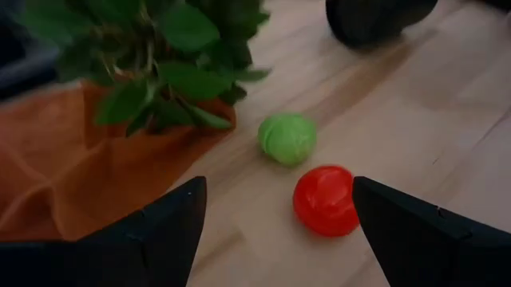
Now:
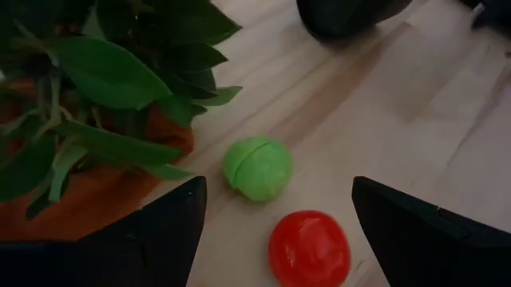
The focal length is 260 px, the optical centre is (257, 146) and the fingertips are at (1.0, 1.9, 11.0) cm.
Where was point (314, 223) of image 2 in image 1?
[331, 174]
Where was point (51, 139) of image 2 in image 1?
[145, 83]
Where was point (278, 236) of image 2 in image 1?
[300, 187]
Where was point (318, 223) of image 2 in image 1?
[334, 174]
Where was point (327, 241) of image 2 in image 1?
[342, 188]
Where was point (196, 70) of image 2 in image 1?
[237, 42]
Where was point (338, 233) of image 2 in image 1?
[352, 184]
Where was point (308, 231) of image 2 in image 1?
[326, 180]
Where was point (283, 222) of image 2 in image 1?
[305, 176]
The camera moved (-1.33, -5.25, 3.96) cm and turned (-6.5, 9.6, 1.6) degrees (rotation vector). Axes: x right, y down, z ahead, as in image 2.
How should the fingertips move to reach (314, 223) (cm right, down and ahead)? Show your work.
Match in image 1: (331, 174)
Lens distortion: small
Corrected for the turn = (331, 174) rotated by (6.5, -9.6, -1.6) degrees = (286, 143)
Disparity in y = 143 − 223 = -80 px
Pixels from centre = 143 − 146 = -3 px
Depth = (focal length × move down − pixels from centre × move ahead) ÷ disparity = (260 × (-5.25) − (-3) × 3.96) ÷ (-80) = (-1365 − (-11.88)) ÷ (-80) = -1353.12 ÷ (-80) = 16.9 cm
Right of the camera = (x − centre x) × depth ÷ focal length = (314 − 257) × 16.9 ÷ 260 = 3.7 cm
Down from the camera = (y − centre y) × depth ÷ focal length = (223 − 146) × 16.9 ÷ 260 = 5.0 cm
From the fingertips = (right, down, depth) − fingertips = (3.7, 5.0, 16.9) − (1.0, 1.9, 11.0) = (2.7, 3.1, 5.9) cm
Between the fingers? no
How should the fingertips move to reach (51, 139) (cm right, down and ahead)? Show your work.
Match in image 1: (145, 83)
Lens distortion: small
Corrected for the turn = (145, 83) rotated by (6.5, -9.6, -1.6) degrees = (81, 47)
Disparity in y = 47 − 139 = -92 px
Pixels from centre = 47 − 146 = -99 px
Depth = (focal length × move down − pixels from centre × move ahead) ÷ disparity = (260 × (-5.25) − (-99) × 3.96) ÷ (-92) = (-1365 − (-392.04)) ÷ (-92) = -972.96 ÷ (-92) = 10.6 cm
Right of the camera ≈ -8.6 cm
Down from the camera ≈ -0.3 cm
From the fingertips = (right, down, depth) − fingertips = (-8.6, -0.3, 10.6) − (1.0, 1.9, 11.0) = (-9.6, -2.2, -0.4) cm
Between the fingers? no
